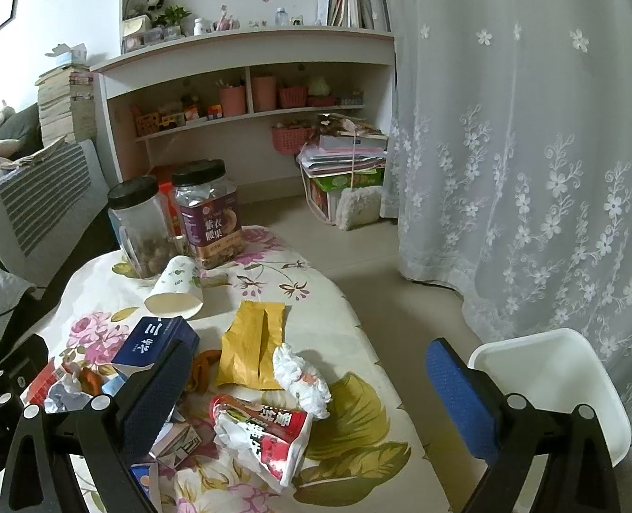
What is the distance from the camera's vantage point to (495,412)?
5.9 centimetres

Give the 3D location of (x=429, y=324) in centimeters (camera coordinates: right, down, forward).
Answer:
(28.3, 16.8, 66.7)

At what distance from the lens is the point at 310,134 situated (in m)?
1.071

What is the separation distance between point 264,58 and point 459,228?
2.435ft

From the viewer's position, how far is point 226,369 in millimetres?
286

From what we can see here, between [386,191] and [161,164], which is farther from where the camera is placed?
[161,164]

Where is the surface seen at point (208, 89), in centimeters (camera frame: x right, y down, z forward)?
(-44.3, -69.7, 98.9)

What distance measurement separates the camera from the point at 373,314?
2.352 ft

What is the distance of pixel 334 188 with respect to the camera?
103.0cm

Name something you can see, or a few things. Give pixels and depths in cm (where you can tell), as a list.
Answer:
- floral tabletop [358,425]: 23.6 cm
- white bin [559,378]
- red-white wrapper [264,439]: 18.4 cm

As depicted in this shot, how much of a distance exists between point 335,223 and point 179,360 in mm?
1058

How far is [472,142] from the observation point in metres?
0.531

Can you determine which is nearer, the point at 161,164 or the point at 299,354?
the point at 299,354

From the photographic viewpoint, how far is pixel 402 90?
71.8 cm

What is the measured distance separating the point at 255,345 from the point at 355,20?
1.184m

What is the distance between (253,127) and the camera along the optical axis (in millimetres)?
1191

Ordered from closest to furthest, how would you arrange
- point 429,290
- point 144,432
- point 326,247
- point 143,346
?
point 144,432
point 143,346
point 429,290
point 326,247

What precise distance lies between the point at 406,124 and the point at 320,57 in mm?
354
